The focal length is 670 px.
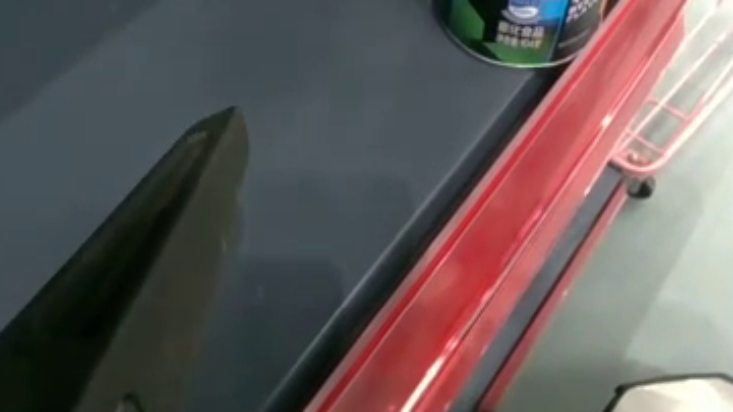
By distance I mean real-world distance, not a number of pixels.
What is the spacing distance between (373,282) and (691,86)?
1301mm

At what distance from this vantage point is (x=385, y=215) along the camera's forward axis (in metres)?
0.23

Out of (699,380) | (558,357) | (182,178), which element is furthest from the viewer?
(558,357)

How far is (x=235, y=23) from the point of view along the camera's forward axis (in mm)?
270

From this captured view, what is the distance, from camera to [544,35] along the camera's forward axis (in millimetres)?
232

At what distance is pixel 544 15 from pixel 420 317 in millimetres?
111

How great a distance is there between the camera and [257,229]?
8.97 inches

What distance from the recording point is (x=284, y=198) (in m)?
0.23

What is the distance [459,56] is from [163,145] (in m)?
0.11

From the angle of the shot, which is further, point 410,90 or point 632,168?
point 632,168

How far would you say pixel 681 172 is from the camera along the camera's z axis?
49.72 inches

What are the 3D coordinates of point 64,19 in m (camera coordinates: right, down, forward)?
(-0.117, -0.074, 0.276)

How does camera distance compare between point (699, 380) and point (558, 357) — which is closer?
point (699, 380)

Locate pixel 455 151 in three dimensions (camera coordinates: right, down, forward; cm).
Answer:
(3.2, -1.9, 23.6)

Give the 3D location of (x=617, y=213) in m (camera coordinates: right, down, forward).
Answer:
(0.485, 0.016, 1.234)

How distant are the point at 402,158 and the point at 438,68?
43mm

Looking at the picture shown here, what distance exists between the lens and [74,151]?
24.7cm

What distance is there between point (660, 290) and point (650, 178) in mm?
225

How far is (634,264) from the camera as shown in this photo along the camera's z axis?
1.19 metres

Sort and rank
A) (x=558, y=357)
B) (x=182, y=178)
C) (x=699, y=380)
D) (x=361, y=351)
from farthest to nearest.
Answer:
(x=558, y=357) > (x=699, y=380) > (x=361, y=351) > (x=182, y=178)

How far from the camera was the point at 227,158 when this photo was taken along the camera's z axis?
0.392 feet

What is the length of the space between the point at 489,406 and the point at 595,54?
34.93 inches

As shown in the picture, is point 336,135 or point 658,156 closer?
point 336,135
